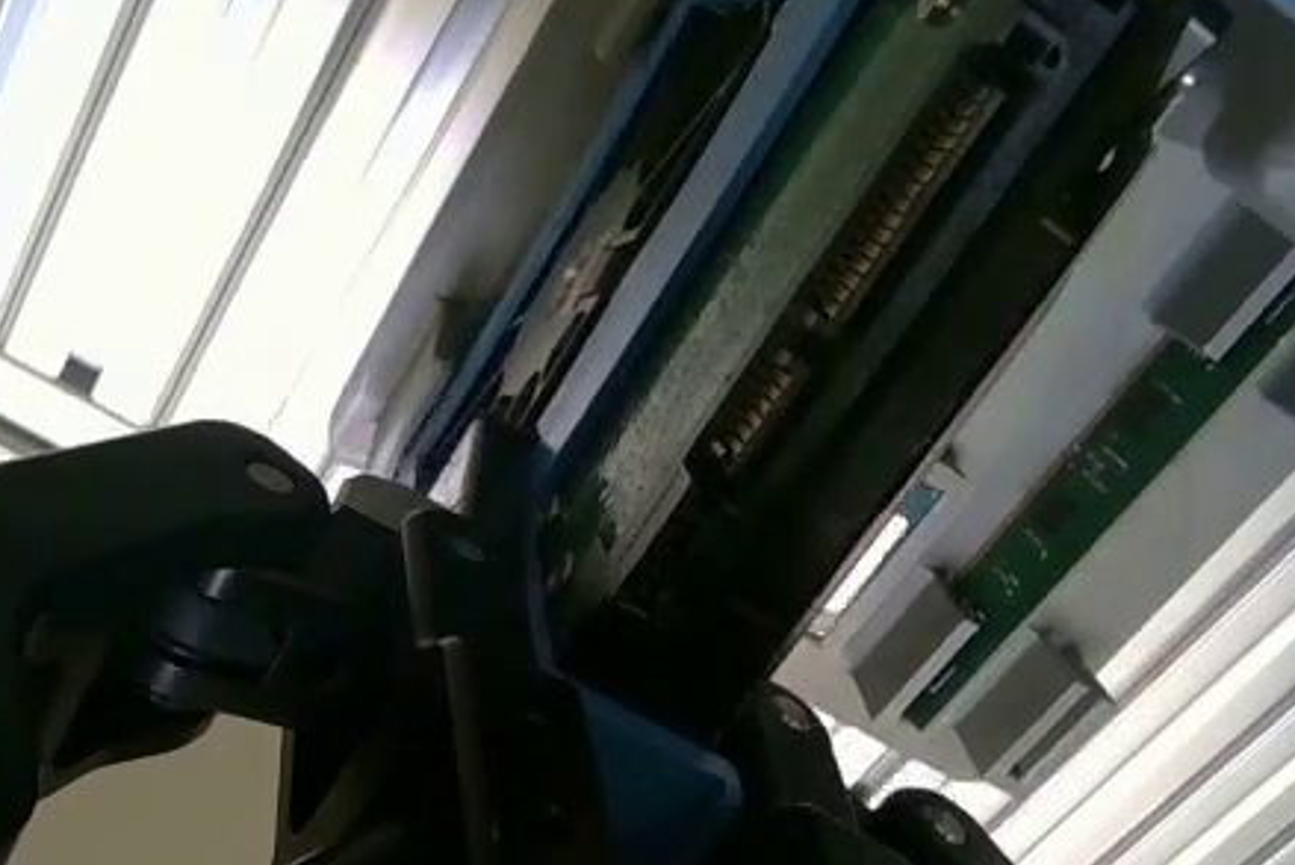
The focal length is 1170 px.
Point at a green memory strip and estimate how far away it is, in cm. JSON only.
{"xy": [1166, 405], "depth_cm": 25.8}
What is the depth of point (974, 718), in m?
0.306
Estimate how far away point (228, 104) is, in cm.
24.5
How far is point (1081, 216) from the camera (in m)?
0.110
